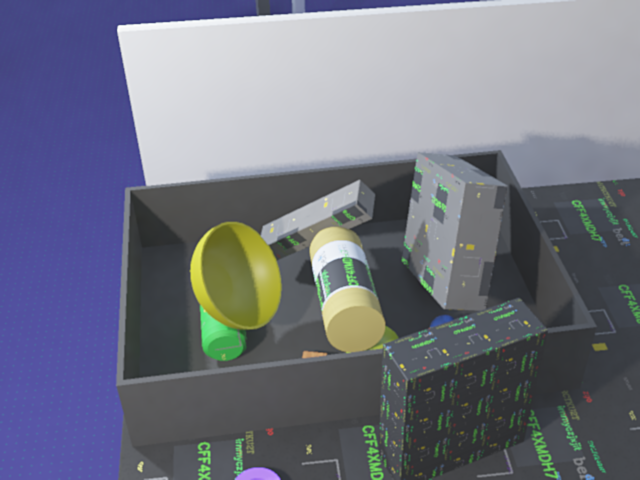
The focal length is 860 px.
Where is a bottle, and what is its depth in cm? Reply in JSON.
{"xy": [346, 290], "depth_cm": 110.8}
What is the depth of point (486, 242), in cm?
112.8
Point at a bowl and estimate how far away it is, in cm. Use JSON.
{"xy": [236, 276], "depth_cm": 123.0}
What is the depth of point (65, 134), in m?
3.286
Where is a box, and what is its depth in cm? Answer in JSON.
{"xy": [459, 390], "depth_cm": 96.7}
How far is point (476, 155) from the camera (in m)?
1.380
